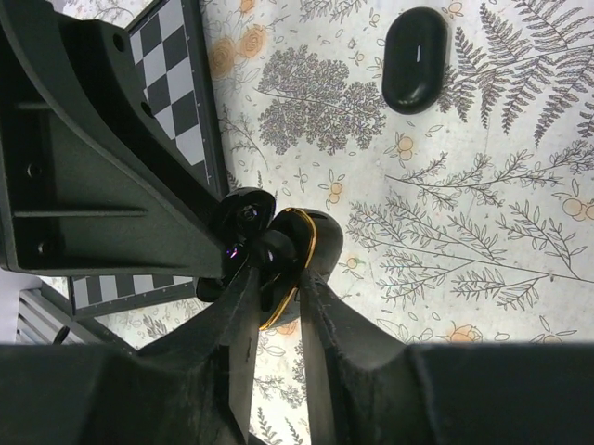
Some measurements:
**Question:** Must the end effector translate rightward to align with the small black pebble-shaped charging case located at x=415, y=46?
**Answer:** yes

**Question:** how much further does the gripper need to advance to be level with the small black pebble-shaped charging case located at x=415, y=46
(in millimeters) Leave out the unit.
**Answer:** 166

